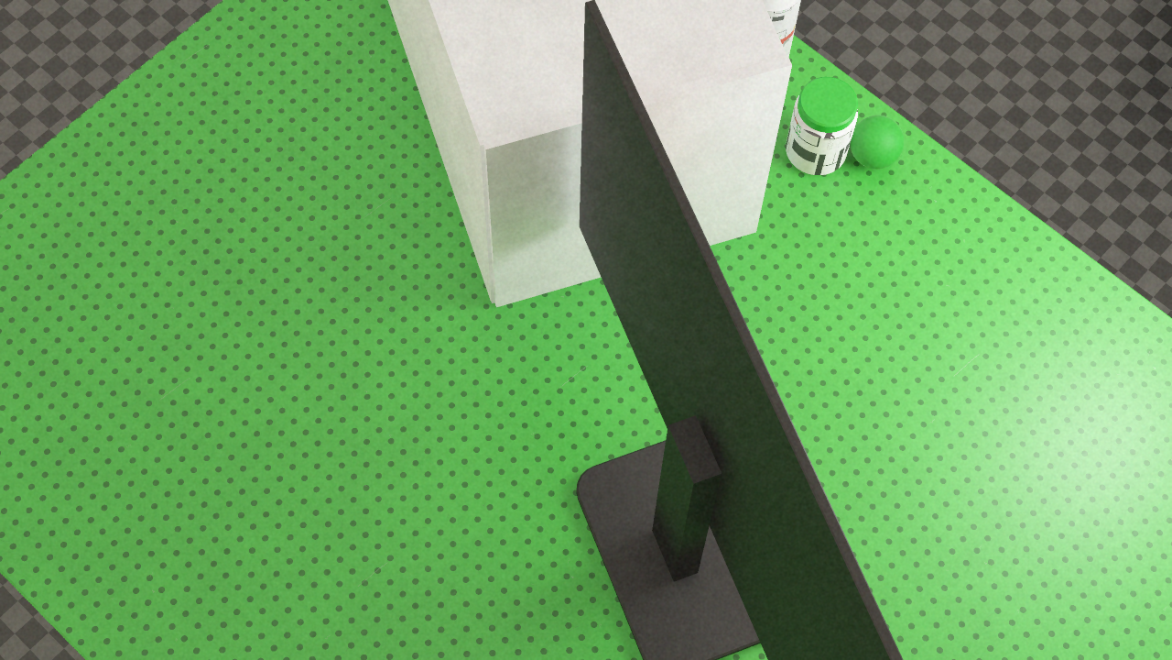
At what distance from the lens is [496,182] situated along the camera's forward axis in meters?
1.61

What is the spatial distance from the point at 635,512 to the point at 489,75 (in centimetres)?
44.9

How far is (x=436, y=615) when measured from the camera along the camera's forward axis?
170.3cm

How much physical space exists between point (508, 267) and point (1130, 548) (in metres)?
0.66

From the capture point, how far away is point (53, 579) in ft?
5.62

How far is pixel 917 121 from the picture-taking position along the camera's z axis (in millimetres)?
2910

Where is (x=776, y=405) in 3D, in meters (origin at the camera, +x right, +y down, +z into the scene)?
(0.133, 0.053, 1.248)

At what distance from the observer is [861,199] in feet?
6.24

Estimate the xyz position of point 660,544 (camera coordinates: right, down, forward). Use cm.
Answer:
(7.1, 20.5, 171.2)

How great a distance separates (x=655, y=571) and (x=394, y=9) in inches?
27.02

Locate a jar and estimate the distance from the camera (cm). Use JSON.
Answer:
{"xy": [822, 126], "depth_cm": 182.3}

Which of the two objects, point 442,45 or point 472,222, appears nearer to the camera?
point 442,45

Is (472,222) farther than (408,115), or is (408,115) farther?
(408,115)

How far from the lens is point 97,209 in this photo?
6.173 feet

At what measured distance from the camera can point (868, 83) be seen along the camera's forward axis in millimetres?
2939

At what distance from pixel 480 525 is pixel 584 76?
0.49m

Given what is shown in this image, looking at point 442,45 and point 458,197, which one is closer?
point 442,45

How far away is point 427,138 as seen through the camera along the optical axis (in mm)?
1924
